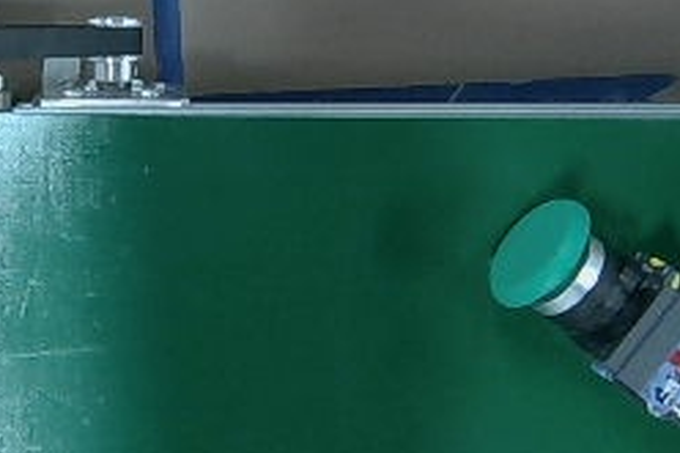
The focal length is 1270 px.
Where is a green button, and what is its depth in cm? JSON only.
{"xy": [538, 253], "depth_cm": 39.9}
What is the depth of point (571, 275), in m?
0.390
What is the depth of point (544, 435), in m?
0.417
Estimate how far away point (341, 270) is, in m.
0.407
